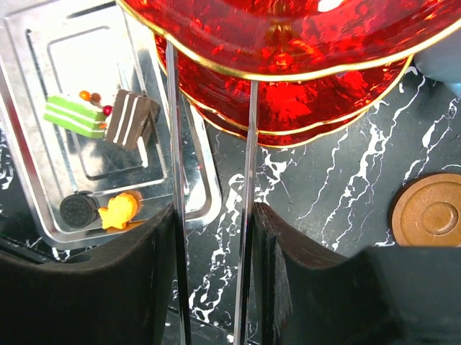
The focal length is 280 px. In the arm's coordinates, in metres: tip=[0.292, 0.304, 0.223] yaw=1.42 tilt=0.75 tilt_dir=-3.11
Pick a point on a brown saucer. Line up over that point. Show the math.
Brown saucer: pixel (426, 213)
Going straight down, the gripper lands at: (246, 165)
Gap right in the picture ≈ 0.213 m
Gap up in the picture ≈ -0.054 m
Picture right, in the arm's axes = (cos(yaw), sin(yaw)) = (cos(1.42), sin(1.42)) = (0.150, 0.989)
Picture up, in the arm's axes = (-sin(yaw), cos(yaw)) = (-0.989, 0.150)
Move = gap right × picture right + gap up × picture up = 0.213 × (0.150, 0.989) + (-0.054) × (-0.989, 0.150) = (0.085, 0.203) m
Target = tip + move = (0.292, 0.304) + (0.085, 0.203) = (0.377, 0.507) m
Distance to move = √(0.085² + 0.203²) = 0.220 m
Lined up before moving (within 0.02 m)? 0.220 ≥ 0.02, so no
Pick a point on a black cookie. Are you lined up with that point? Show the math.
Black cookie: pixel (79, 208)
Going straight down, the gripper lands at: (246, 165)
Gap right in the picture ≈ -0.216 m
Gap up in the picture ≈ -0.059 m
Picture right, in the arm's axes = (cos(yaw), sin(yaw)) = (cos(1.42), sin(1.42)) = (0.150, 0.989)
Picture up, in the arm's axes = (-sin(yaw), cos(yaw)) = (-0.989, 0.150)
Move = gap right × picture right + gap up × picture up = -0.216 × (0.150, 0.989) + (-0.059) × (-0.989, 0.150) = (0.026, -0.222) m
Target = tip + move = (0.292, 0.304) + (0.026, -0.222) = (0.318, 0.082) m
Distance to move = √(0.026² + (-0.222)²) = 0.224 m
Lined up (within 0.02 m)? 0.224 ≥ 0.02, so no
